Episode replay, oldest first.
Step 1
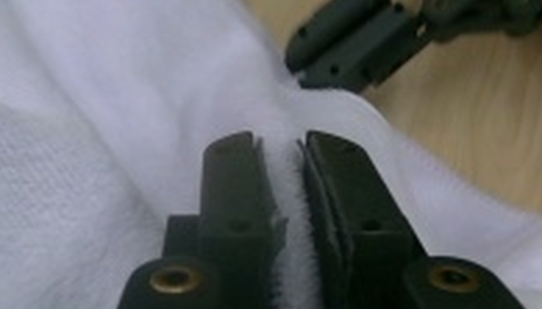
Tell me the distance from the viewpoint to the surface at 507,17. 18.7 cm
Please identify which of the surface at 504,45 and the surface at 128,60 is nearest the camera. the surface at 128,60
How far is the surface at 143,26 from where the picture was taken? 18.1 cm
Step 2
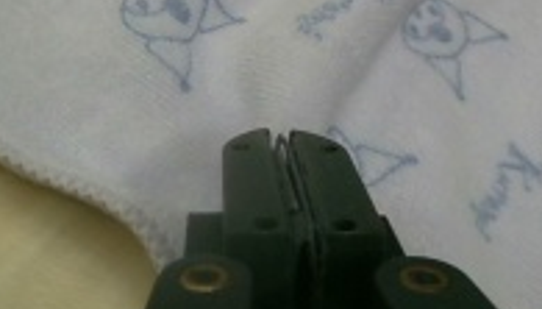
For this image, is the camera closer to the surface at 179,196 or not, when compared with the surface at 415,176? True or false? true
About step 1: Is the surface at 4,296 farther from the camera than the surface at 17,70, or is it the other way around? the surface at 17,70
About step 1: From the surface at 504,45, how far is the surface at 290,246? 21.6 cm
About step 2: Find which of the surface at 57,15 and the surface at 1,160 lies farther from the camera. the surface at 57,15
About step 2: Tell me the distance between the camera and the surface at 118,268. 9.0 cm
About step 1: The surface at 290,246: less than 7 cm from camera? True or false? false
